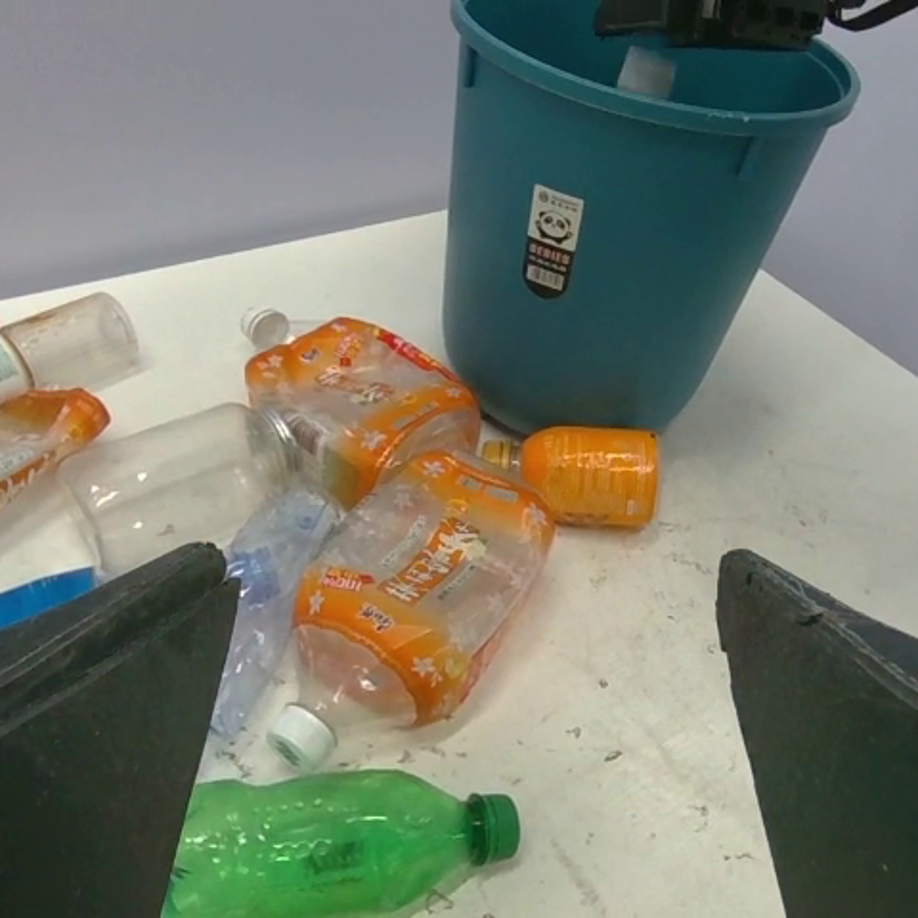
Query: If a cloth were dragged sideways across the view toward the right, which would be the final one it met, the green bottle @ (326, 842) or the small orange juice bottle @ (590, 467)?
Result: The small orange juice bottle
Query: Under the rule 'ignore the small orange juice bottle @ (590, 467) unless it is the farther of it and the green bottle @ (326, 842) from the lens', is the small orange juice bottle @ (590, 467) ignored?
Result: No
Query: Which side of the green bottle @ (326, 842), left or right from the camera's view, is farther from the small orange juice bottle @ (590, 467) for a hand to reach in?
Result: Left
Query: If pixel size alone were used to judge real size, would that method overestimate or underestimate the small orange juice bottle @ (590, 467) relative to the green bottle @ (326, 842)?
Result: Underestimate
